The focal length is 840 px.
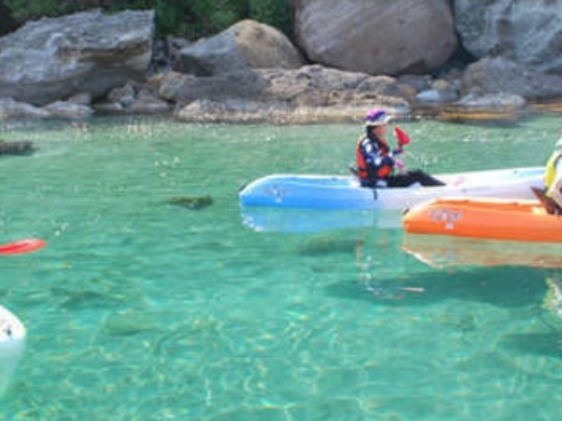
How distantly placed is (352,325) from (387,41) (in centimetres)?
1631

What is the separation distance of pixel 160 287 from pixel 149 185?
13.5 ft

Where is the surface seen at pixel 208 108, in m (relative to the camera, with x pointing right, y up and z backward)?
(-1.51, 2.13, -17.61)

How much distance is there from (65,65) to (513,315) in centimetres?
1539

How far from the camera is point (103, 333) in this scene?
5.46 meters

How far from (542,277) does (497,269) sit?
37 cm

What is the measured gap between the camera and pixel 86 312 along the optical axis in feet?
19.2

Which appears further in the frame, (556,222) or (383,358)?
(556,222)

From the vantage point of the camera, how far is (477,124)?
49.8ft

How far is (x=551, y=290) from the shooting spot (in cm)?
598

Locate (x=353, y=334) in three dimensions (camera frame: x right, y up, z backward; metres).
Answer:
(0.46, -0.78, -5.30)

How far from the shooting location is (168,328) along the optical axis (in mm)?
5517

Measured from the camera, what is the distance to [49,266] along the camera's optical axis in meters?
7.00

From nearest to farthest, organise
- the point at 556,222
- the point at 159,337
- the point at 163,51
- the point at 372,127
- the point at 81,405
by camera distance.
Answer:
the point at 81,405
the point at 159,337
the point at 556,222
the point at 372,127
the point at 163,51

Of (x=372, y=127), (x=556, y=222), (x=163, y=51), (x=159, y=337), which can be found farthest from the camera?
(x=163, y=51)

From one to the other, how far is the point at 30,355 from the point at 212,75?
14885mm

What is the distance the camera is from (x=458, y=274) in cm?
646

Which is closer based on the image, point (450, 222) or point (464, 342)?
point (464, 342)

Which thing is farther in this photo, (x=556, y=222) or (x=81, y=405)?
(x=556, y=222)

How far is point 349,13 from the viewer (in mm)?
20750

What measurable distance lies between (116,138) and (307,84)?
17.7 feet

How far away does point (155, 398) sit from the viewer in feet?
14.9

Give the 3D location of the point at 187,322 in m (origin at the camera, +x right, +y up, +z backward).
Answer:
(-0.61, -0.73, -5.62)
